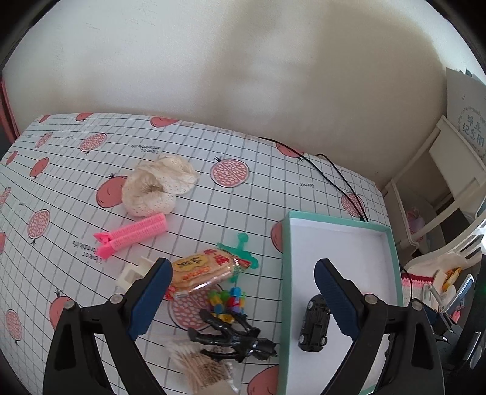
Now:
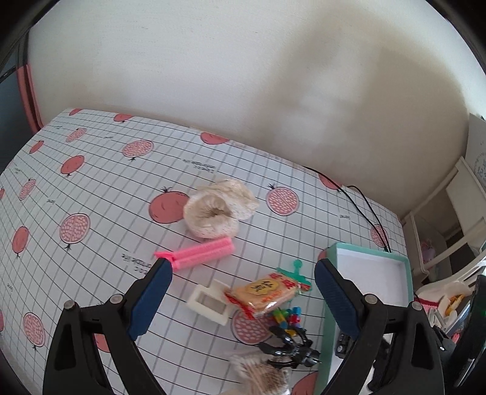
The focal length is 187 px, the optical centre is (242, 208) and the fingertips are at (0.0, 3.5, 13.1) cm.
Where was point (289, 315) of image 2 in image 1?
[228, 297]
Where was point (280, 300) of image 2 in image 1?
[208, 278]
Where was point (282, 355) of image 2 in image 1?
[221, 345]
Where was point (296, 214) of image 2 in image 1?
[245, 184]
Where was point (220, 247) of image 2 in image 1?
[153, 224]
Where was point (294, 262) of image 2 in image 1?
[238, 237]
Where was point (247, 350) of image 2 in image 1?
[185, 336]
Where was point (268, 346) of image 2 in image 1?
[195, 333]
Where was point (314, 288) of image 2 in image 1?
[264, 265]
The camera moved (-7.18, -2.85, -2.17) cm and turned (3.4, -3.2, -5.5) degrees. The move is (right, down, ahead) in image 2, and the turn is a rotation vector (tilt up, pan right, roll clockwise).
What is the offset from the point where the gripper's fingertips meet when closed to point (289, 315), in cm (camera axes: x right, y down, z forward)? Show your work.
In image 1: (228, 297)
Lens distortion: too large to triangulate
Estimated depth ≈ 19.0 cm
Right of the camera ≈ 5.6 cm
Down from the camera ≈ 12.7 cm
From the fingertips = (right, down, depth) − fingertips = (5.6, 12.7, 19.0) − (0.0, 3.5, 13.1) = (5.6, 9.2, 5.9) cm
Between the fingers? no
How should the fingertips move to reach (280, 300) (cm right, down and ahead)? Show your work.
In image 1: (208, 278)
Lens distortion: too large to triangulate
Estimated depth ≈ 18.8 cm
Right of the camera ≈ 4.3 cm
Down from the camera ≈ 10.2 cm
From the fingertips = (right, down, depth) − fingertips = (4.3, 10.2, 18.8) − (0.0, 3.5, 13.1) = (4.3, 6.7, 5.7) cm
Between the fingers? no
